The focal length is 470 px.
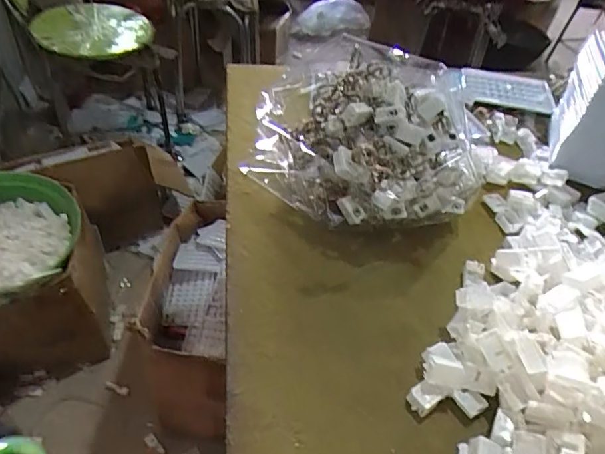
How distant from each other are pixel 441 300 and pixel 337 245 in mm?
108

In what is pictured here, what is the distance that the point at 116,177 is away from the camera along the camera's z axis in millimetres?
1234

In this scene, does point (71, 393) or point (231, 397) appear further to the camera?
point (71, 393)

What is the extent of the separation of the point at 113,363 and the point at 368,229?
0.899 metres

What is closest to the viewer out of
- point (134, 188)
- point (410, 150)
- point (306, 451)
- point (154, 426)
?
point (306, 451)

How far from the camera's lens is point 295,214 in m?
0.483

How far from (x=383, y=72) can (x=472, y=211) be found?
18.0 cm

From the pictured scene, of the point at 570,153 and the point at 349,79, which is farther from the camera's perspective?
the point at 570,153

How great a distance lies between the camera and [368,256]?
448 mm

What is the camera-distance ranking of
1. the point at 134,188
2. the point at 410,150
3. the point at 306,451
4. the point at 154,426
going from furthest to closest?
1. the point at 134,188
2. the point at 154,426
3. the point at 410,150
4. the point at 306,451

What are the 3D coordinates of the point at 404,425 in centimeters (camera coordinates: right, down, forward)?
(7.3, 14.1, 33.4)

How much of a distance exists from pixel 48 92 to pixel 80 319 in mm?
1030

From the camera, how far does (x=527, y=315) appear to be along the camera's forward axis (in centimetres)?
38.3

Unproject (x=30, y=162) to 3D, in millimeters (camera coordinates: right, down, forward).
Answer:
(-811, -194, 1402)

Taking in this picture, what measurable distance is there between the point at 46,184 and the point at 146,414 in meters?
0.566

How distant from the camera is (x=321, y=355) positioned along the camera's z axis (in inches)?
14.45

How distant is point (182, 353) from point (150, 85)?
111.4 centimetres

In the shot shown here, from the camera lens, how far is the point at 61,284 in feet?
2.994

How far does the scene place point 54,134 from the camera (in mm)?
1840

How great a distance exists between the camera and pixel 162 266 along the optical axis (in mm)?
1001

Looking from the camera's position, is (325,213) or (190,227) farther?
(190,227)

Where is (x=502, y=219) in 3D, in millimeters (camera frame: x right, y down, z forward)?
(213, -8, 501)

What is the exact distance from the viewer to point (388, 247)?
1.505 ft
